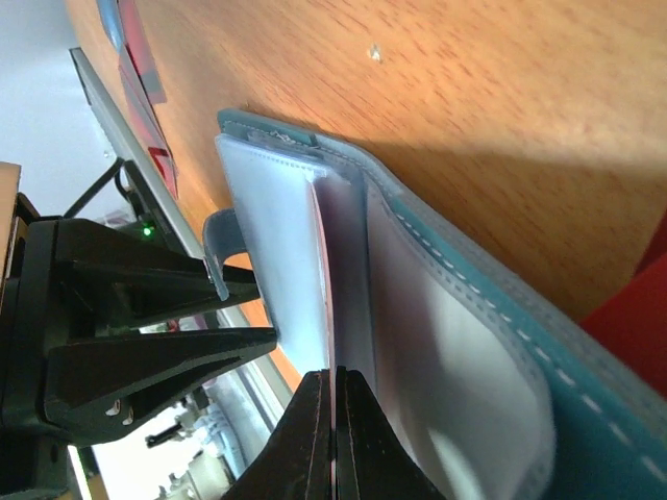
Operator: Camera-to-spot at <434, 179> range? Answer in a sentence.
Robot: The depth is 7.6cm.
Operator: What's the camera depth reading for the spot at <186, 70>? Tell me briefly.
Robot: Looks like 17.2cm.
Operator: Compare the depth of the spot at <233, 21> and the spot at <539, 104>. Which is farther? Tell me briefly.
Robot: The spot at <233, 21>.
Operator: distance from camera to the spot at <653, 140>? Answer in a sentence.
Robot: It's roughly 4.5cm from the lens.
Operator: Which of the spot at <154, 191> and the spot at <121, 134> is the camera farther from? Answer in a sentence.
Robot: It would be the spot at <121, 134>.
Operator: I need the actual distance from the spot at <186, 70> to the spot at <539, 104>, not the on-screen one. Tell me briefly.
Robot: Close to 15.8cm.
